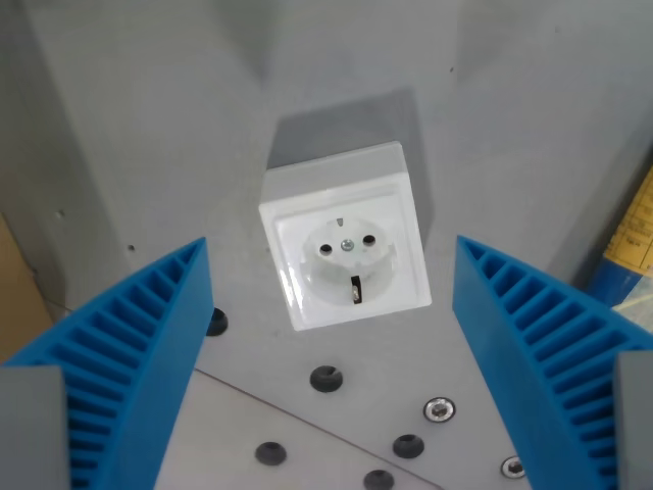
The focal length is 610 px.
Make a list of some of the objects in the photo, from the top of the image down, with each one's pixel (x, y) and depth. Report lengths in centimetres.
white power socket: [342, 232], 25.4 cm
blue and yellow tube: [628, 257], 27.8 cm
brown cardboard box: [23, 314], 29.4 cm
silver metal screw: [439, 409], 34.2 cm
silver metal screw: [512, 467], 35.8 cm

